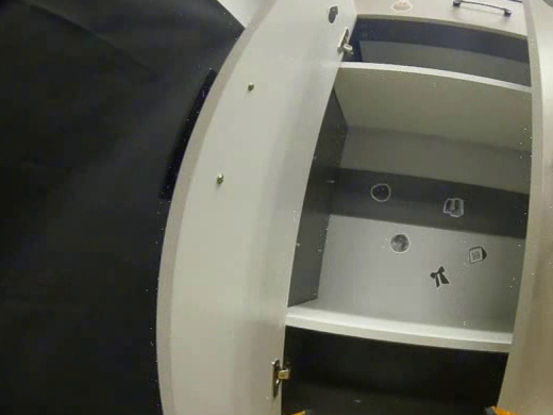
> How far back from the lens is the spot at (515, 75)?
A. 108.8 centimeters
B. 54.0 centimeters
C. 219.2 centimeters
B. 54.0 centimeters
> Along the viewing direction, how far away is the spot at (215, 36)?
A. 360.7 centimeters
B. 205.5 centimeters
C. 117.1 centimeters
D. 633.0 centimeters
C. 117.1 centimeters
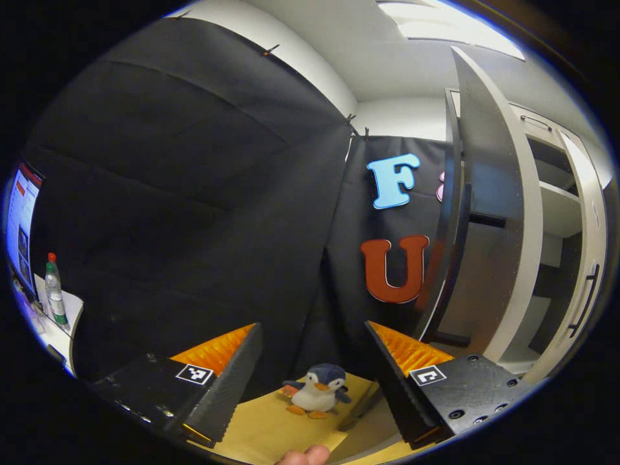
> How far back from the lens is the spot at (298, 135)?
A. 131.0 centimeters
B. 80.2 centimeters
B. 80.2 centimeters
> Along the viewing direction, how far away is the spot at (373, 140)?
A. 58.3 centimeters
B. 212.9 centimeters
C. 111.4 centimeters
D. 30.5 centimeters
C. 111.4 centimeters
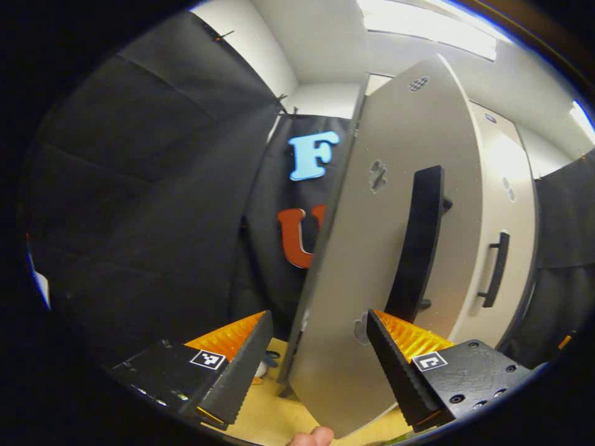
> How far back from the lens is the spot at (219, 342)?
A. 1.9 centimeters
B. 3.2 centimeters
C. 9.0 centimeters
D. 5.4 centimeters
C. 9.0 centimeters
> Along the viewing direction, how far away is the spot at (296, 191)?
A. 331.8 centimeters
B. 99.6 centimeters
C. 148.7 centimeters
D. 222.1 centimeters
B. 99.6 centimeters
